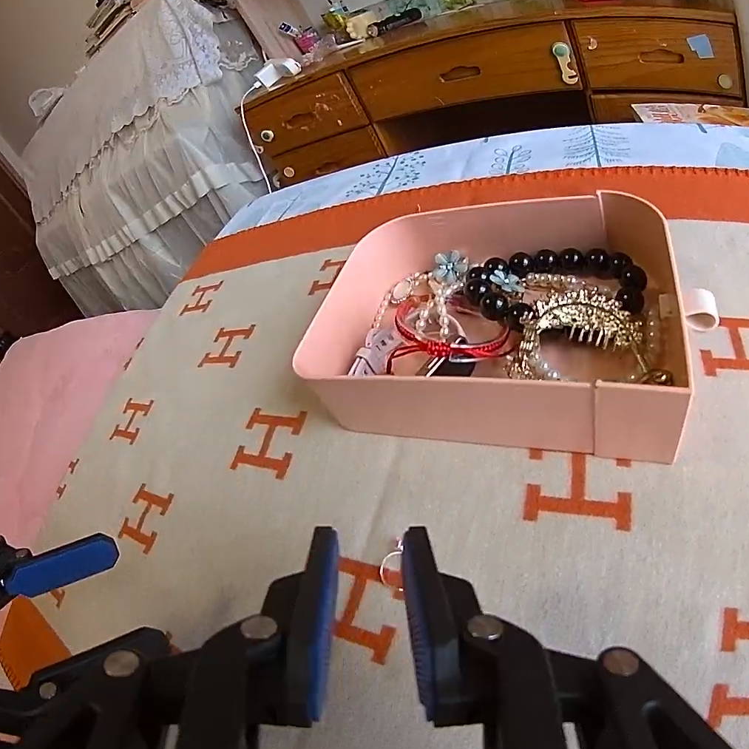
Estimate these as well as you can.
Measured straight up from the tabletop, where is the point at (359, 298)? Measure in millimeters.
approx. 26 millimetres

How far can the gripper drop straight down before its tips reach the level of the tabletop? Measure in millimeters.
approx. 61 millimetres

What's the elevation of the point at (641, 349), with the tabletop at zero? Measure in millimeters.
approx. 16 millimetres

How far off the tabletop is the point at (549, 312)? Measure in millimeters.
approx. 24 millimetres

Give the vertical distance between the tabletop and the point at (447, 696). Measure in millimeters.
approx. 95 millimetres

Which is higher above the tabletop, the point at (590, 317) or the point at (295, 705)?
the point at (295, 705)

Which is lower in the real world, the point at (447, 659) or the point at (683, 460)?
the point at (683, 460)

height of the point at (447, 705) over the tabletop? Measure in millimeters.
approx. 95 millimetres

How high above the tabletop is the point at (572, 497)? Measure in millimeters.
approx. 0 millimetres

